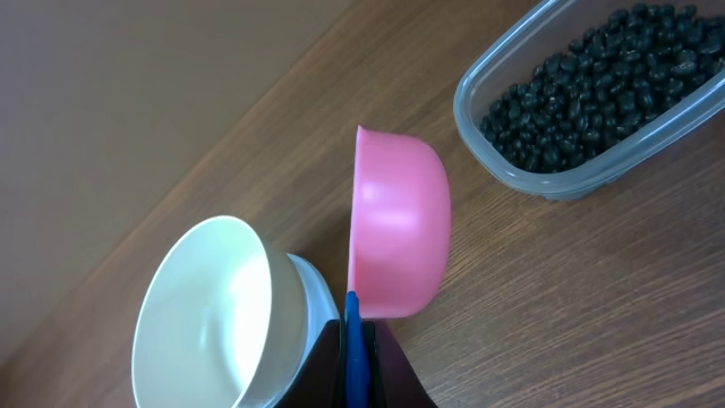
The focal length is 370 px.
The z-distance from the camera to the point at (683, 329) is 20 cm.
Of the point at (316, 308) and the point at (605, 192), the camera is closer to the point at (605, 192).
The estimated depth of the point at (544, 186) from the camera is 20 cm.
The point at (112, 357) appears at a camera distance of 52 cm.
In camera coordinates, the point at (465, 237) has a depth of 29 cm.
